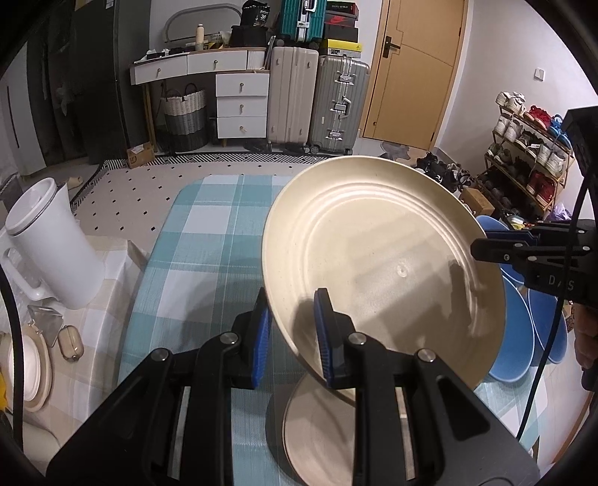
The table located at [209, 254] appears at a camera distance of 0.412 meters.
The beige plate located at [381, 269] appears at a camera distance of 0.180 meters.
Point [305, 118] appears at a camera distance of 1.762 meters.
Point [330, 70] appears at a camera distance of 1.441 meters.
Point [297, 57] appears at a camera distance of 1.367 meters.
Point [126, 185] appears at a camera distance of 1.490 meters.
